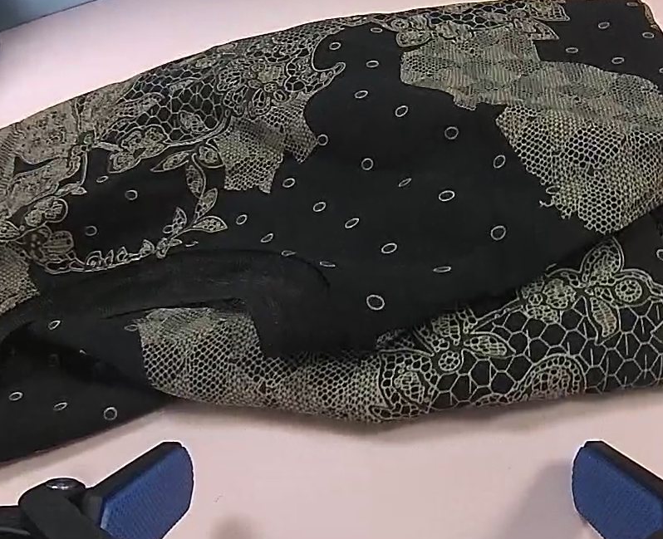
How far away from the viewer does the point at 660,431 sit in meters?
0.142

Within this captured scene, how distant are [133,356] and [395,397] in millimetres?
84

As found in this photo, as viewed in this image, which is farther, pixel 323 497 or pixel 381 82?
pixel 381 82

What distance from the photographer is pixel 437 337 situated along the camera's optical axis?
0.168 m

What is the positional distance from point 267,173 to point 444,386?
0.349 feet

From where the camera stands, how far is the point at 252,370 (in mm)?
177

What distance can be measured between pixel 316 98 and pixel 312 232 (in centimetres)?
5.8

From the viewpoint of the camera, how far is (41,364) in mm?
201

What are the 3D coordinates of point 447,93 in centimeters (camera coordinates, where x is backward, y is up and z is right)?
(-21.0, 6.3, 4.0)

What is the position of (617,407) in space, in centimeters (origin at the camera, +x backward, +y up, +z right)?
(-15.0, -3.7, 7.7)

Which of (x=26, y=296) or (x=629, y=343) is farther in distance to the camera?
(x=26, y=296)

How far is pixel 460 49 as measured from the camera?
0.231m

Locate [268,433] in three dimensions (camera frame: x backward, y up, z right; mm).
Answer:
(-175, -48, -19)

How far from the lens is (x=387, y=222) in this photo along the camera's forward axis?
0.633 feet

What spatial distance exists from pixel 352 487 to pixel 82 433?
95 mm

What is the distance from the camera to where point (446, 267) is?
6.93 inches

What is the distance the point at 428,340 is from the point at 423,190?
0.172 feet

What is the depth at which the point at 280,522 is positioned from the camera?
0.157m

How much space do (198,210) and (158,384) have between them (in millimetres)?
69

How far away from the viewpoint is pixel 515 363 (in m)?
0.157
